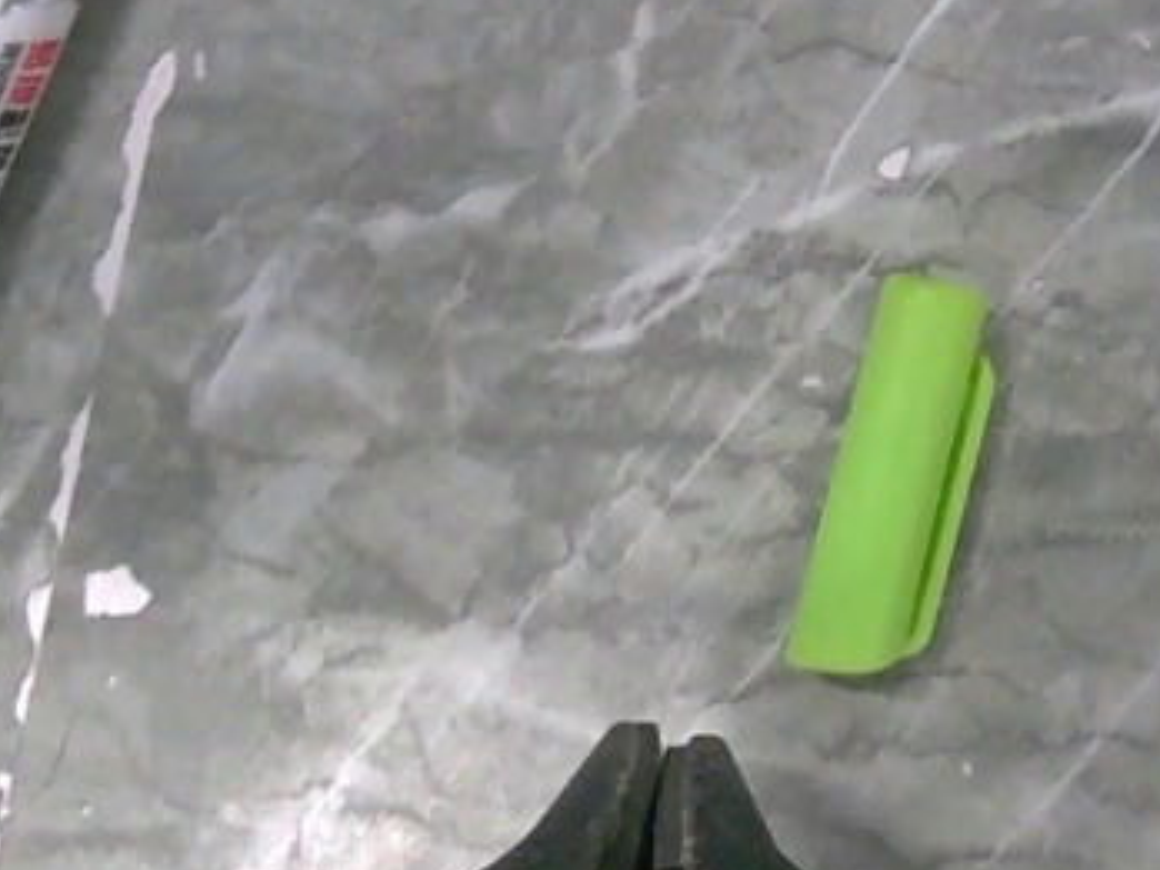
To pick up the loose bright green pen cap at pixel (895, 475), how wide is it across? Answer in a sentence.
To grasp the loose bright green pen cap at pixel (895, 475), the gripper must open about 15 millimeters.

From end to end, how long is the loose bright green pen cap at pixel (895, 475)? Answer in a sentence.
Along its longest axis, the loose bright green pen cap at pixel (895, 475) measures 42 millimeters.

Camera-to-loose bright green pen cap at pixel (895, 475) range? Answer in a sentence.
From where the picture was taken, the loose bright green pen cap at pixel (895, 475) is about 149 millimeters away.

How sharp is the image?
Slightly soft and grainy

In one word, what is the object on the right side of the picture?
Cap

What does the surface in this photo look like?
It is a gray, marble-patterned surface with white veins and some chipped white patches.

